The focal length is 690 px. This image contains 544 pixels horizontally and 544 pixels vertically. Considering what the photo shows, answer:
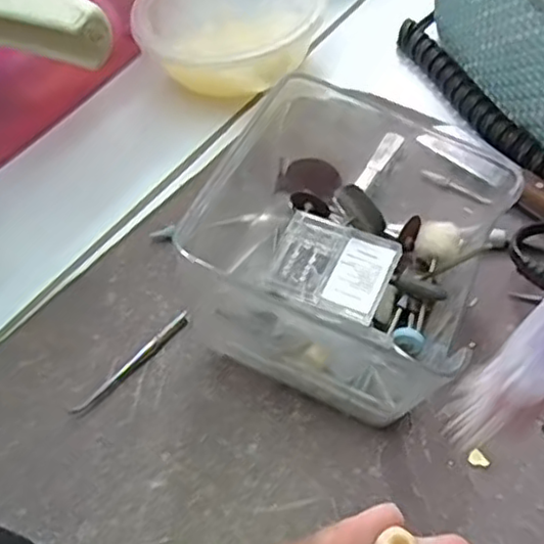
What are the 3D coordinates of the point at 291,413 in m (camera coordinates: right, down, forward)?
(0.007, 0.052, 0.258)

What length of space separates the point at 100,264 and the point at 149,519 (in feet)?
0.39

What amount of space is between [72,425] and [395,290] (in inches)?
5.18

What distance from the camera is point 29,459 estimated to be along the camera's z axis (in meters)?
0.26

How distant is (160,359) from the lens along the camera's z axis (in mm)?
278

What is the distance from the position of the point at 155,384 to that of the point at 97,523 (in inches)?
2.11

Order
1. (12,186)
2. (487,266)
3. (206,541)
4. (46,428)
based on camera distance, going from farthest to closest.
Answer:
(12,186) > (487,266) > (46,428) > (206,541)

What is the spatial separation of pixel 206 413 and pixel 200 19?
0.21m

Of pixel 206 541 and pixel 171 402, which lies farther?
pixel 171 402

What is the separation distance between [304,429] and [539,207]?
0.468ft

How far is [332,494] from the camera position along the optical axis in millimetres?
238

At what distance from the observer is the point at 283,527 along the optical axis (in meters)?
0.23

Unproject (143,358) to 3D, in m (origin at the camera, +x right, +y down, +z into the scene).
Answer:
(-0.051, 0.034, 0.278)

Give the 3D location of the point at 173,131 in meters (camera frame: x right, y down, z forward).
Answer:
(-0.052, -0.075, 0.368)

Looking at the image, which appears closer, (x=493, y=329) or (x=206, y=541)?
(x=206, y=541)

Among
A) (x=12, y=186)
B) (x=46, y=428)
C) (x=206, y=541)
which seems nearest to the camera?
(x=206, y=541)

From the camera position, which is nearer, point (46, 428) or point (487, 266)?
point (46, 428)

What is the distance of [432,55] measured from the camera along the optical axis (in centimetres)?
37.2

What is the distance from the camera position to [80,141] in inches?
14.07

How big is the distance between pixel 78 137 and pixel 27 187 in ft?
0.12

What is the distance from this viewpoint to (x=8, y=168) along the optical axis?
0.35 meters

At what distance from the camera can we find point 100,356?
28.2cm

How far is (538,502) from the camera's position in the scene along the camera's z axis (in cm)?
23.1
